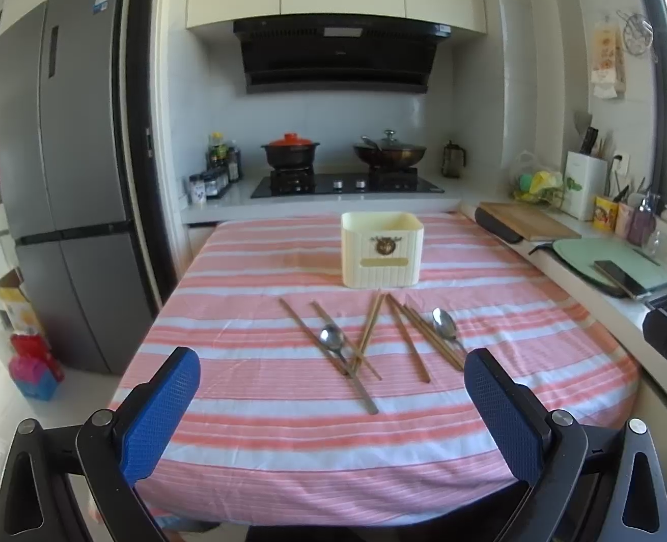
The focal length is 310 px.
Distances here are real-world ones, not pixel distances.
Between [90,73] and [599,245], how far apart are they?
1.723 m

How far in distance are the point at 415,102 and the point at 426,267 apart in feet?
3.734

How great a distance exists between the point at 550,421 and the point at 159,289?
1.233m

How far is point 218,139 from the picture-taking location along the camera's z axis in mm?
1339

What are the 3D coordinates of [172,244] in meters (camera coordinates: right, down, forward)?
(-0.561, -0.089, 0.997)

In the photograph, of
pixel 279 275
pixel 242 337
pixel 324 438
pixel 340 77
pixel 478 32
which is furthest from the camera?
pixel 340 77

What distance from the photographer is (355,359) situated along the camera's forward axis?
1.498 ft

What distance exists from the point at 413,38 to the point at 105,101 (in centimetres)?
125.2

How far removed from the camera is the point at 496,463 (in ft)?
0.937

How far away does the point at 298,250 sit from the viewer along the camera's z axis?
2.673ft

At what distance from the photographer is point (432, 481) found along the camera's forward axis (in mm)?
282

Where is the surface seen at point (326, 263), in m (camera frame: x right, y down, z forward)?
(-0.017, -0.017, 0.745)

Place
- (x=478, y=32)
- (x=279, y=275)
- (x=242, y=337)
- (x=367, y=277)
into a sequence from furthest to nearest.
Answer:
(x=478, y=32)
(x=279, y=275)
(x=367, y=277)
(x=242, y=337)

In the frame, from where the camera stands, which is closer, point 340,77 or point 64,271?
point 64,271

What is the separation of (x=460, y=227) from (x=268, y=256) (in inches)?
24.22

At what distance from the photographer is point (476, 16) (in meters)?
0.914

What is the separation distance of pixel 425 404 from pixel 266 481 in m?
0.218

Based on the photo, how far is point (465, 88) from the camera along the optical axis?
4.182 feet

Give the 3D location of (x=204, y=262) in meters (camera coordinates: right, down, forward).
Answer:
(-0.325, -0.019, 0.751)

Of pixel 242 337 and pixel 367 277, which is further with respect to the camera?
pixel 367 277

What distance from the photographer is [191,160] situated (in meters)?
1.121

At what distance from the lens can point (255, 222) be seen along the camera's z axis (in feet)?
3.333

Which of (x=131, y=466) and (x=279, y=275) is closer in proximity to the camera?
(x=131, y=466)
